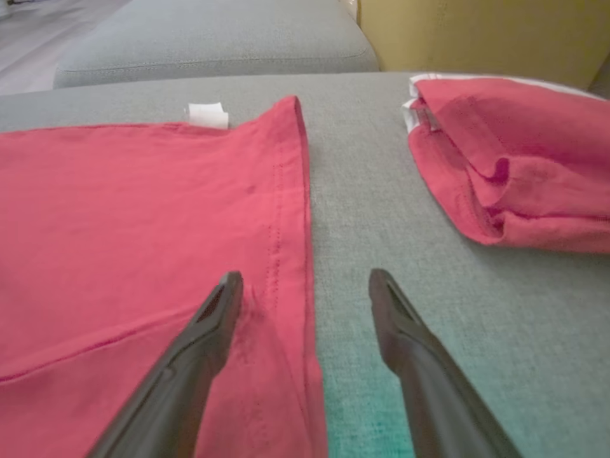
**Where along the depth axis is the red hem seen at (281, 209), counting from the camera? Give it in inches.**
6.5 in

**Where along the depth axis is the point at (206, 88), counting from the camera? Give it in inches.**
11.6 in

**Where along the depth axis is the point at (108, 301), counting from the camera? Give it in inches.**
5.1 in

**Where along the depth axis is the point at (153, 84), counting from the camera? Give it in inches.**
12.0 in

